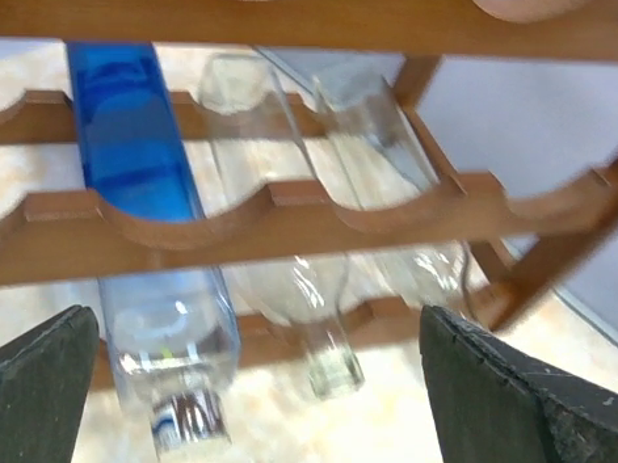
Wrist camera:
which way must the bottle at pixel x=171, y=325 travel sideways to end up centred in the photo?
Right
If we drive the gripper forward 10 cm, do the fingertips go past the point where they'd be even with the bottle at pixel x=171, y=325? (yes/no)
Yes
